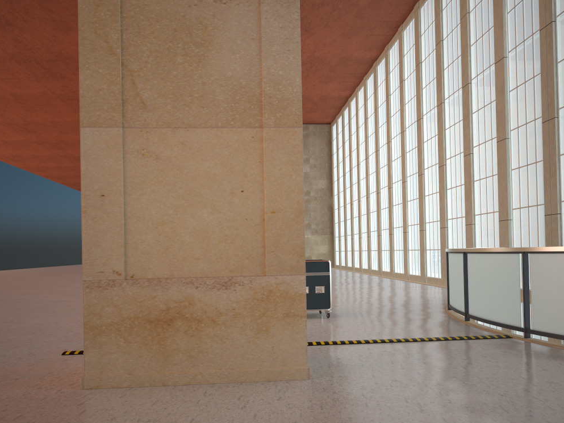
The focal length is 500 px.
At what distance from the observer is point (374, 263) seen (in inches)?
1706

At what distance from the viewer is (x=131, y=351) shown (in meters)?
6.69

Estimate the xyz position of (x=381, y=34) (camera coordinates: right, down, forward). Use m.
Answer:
(7.18, -12.76, 37.23)

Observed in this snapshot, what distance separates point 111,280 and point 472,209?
2159cm

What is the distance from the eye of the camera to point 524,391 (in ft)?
19.8

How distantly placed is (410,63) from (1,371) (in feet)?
105

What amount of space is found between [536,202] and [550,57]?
536cm

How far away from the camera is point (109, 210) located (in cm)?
683

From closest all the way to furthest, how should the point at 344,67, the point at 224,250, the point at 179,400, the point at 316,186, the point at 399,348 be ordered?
the point at 179,400 → the point at 224,250 → the point at 399,348 → the point at 344,67 → the point at 316,186

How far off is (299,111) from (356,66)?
126 feet

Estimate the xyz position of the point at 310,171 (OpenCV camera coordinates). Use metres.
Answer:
(3.55, -4.84, 62.05)

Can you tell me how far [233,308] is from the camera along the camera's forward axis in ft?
22.5

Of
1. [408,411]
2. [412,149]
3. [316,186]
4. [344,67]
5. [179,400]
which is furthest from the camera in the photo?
[316,186]

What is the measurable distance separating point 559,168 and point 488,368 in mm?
13634

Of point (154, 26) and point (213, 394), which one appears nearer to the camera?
point (213, 394)

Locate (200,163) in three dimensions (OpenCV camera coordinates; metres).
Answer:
(-1.13, -0.66, 7.01)

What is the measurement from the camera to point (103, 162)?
687 centimetres

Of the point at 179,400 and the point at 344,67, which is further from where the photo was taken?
the point at 344,67

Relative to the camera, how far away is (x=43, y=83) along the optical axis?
46008mm

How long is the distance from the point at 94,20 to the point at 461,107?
23002 millimetres

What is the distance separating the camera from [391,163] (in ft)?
126

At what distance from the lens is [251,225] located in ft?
23.0

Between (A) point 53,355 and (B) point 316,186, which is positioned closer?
(A) point 53,355
